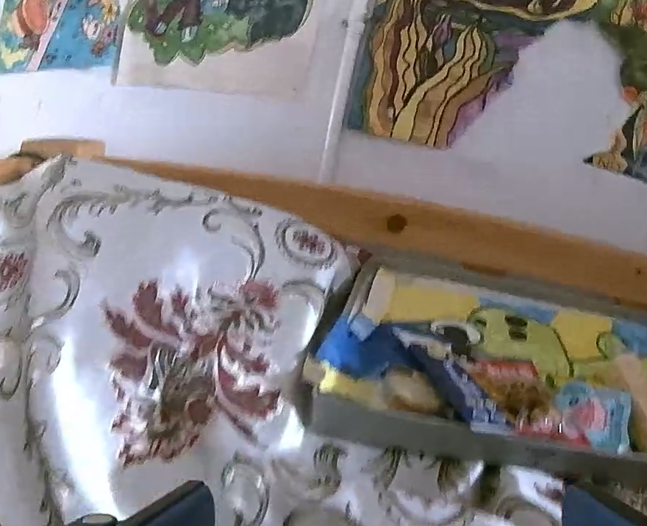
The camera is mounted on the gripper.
Q1. Where along the depth axis is the surface at [409, 232], counting from the camera? Report lengths in cm.
A1. It's roughly 58.7 cm from the lens.

Q2. From the camera, how far is the surface at [636, 318]? Report lengths in cm.
A2. Around 53.7 cm.

Q3. What is the depth value of the surface at [640, 138]? Report lengths in cm.
A3. The surface at [640, 138] sits about 58.1 cm away.

Q4. What distance is the surface at [241, 45] from the camera at? Report lengths in cm.
A4. I'd estimate 63.6 cm.

Q5. More than 89 cm between the camera and the surface at [272, 234]? (Y/N)
A5. N

Q6. The surface at [471, 352] or the surface at [148, 57]: which one is farther away from the camera?
A6. It would be the surface at [148, 57].

